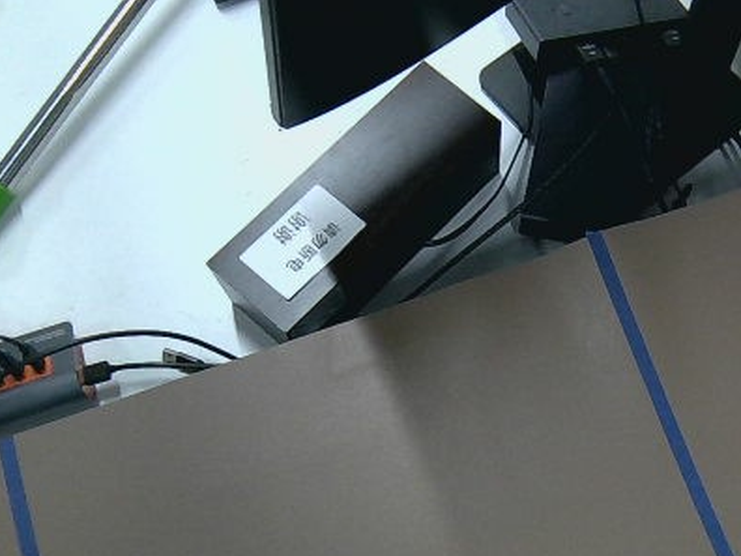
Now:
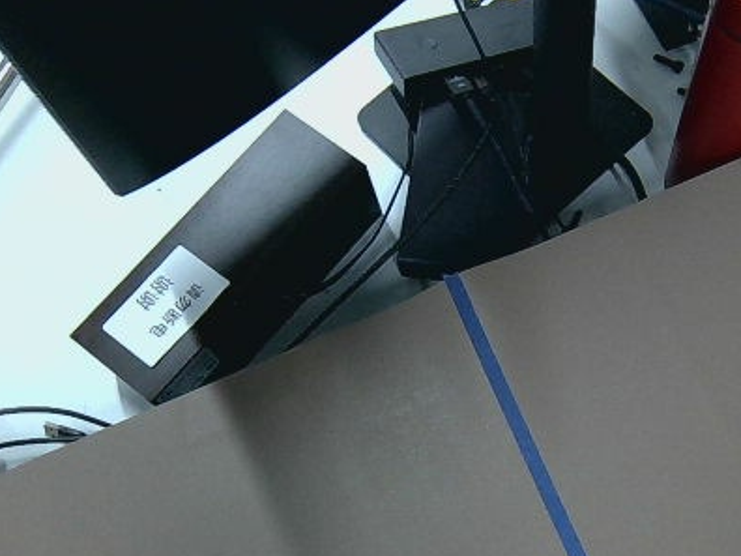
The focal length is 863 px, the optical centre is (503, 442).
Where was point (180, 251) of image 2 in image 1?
[318, 190]
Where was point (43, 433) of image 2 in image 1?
[161, 358]
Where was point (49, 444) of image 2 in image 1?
[166, 369]
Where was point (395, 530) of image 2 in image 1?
[525, 470]
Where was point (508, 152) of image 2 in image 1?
[634, 122]
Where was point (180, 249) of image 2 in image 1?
[318, 188]
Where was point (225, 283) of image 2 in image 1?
[361, 224]
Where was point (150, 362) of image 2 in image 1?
[286, 294]
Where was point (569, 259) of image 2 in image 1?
[697, 227]
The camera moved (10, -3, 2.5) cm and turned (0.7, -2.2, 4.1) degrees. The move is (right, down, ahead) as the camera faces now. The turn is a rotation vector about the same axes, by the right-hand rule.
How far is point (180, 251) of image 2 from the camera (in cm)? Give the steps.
Match in image 1: (318, 190)
Lens distortion: small
With the camera's turn undone = (318, 190) rotated by (-0.7, 2.2, -4.1) degrees = (336, 216)
Shift in x = 336 − 180 = 156 px
Pixels from centre = 336 − 503 = -167 px
Depth = (focal length × move right − pixels from centre × move ahead) ÷ shift = (863 × 10 − (-167) × 2.5) ÷ 156 = (8630 − (-417.5)) ÷ 156 = 9047.5 ÷ 156 = 58.0 cm
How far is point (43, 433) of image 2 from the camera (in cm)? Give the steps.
Match in image 1: (161, 358)
Lens distortion: small
With the camera's turn undone = (161, 358) rotated by (-0.7, 2.2, -4.1) degrees = (194, 393)
Shift in x = 194 − 43 = 151 px
Pixels from centre = 194 − 503 = -309 px
Depth = (focal length × move right − pixels from centre × move ahead) ÷ shift = (863 × 10 − (-309) × 2.5) ÷ 151 = (8630 − (-772.5)) ÷ 151 = 9402.5 ÷ 151 = 62.3 cm
